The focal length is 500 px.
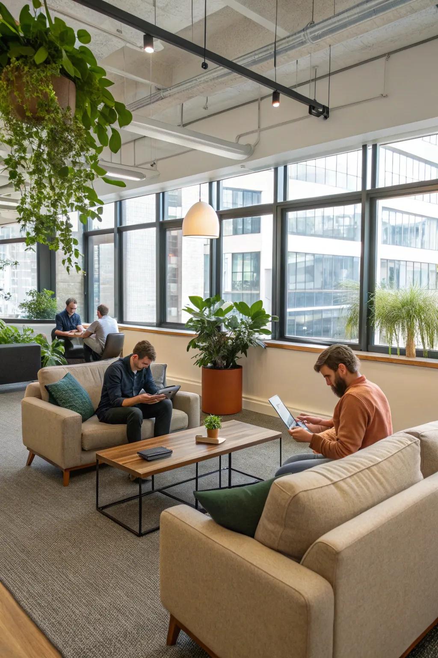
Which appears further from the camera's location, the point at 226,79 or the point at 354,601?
the point at 226,79

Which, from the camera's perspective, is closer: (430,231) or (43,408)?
(43,408)

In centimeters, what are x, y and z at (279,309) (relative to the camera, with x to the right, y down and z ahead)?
(73, -23, 608)

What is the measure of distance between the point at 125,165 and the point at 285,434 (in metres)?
4.10

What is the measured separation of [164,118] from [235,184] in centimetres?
121

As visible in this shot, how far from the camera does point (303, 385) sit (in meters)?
5.55

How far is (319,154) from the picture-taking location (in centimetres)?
544

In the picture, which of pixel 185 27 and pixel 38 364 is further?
pixel 38 364

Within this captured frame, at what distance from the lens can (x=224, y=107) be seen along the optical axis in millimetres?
5949

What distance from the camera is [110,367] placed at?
3.94m

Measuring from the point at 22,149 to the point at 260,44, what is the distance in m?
3.63

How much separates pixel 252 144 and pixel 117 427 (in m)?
3.57

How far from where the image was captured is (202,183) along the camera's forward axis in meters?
6.99

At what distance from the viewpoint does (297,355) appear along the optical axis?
5605 mm

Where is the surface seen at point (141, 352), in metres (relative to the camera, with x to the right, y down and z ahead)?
(-0.60, 0.18, 3.85)

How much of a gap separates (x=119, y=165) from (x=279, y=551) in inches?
223

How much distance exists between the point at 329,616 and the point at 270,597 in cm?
17

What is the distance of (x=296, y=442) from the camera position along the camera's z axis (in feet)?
16.2

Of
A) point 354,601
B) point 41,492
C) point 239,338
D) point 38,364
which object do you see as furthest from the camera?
point 38,364

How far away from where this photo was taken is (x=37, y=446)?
12.9 ft

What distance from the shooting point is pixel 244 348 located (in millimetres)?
5719

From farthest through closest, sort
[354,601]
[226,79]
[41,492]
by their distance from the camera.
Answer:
1. [226,79]
2. [41,492]
3. [354,601]

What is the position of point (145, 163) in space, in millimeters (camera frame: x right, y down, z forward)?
(-1064, -2383, 7172)
